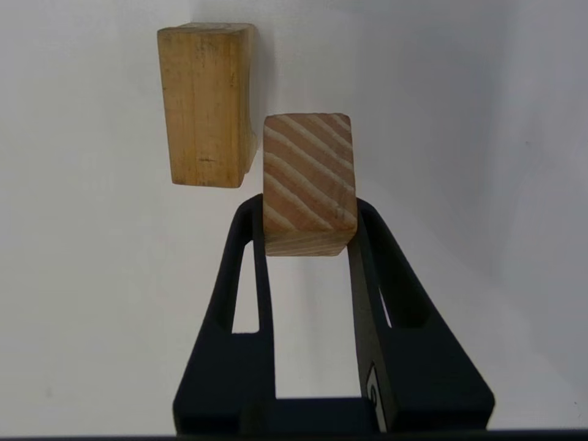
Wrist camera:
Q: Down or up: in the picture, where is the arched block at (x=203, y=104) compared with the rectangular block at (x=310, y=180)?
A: Up.
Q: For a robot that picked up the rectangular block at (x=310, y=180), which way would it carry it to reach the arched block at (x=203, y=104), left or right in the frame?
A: Left.
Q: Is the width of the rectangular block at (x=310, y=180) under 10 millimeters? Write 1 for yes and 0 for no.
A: 0
